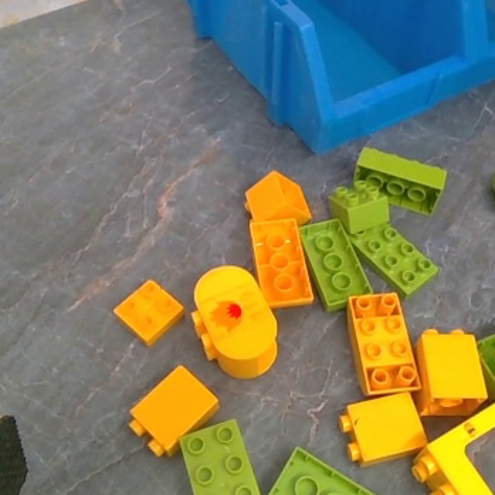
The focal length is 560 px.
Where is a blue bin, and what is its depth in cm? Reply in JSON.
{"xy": [359, 9], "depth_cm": 52.4}
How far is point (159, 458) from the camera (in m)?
0.307
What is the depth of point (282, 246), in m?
0.369
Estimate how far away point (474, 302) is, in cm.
37.7
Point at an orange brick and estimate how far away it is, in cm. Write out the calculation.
Pixel: (379, 335)
Endpoints: (370, 295), (392, 392)
Span in the image = √((392 - 370)² + (392 - 295)²) = 99 px
True span ≈ 6.1 cm
Depth = focal length · true span / span in the image = 560 · 6.1 / 99 = 34.5 cm
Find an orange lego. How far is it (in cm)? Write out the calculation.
Pixel: (180, 404)
Endpoints: (149, 434), (200, 383)
Span in the image = √((200 - 149)² + (434 - 383)²) = 72 px
True span ≈ 3.8 cm
Depth = focal length · true span / span in the image = 560 · 3.8 / 72 = 29.6 cm
